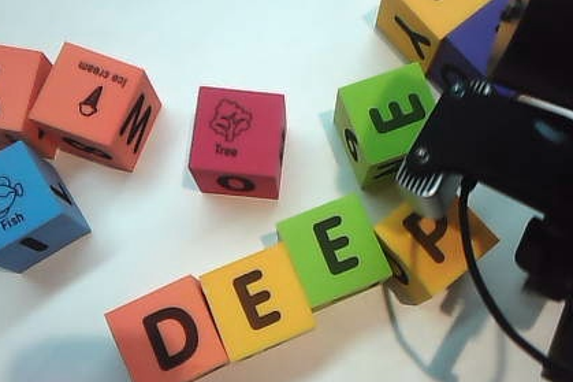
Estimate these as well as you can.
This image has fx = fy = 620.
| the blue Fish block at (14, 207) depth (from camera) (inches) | 13.5 |
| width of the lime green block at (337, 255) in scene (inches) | 1.9 |
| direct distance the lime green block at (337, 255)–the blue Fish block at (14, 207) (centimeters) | 18.0 |
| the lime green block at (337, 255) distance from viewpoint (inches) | 13.4 |
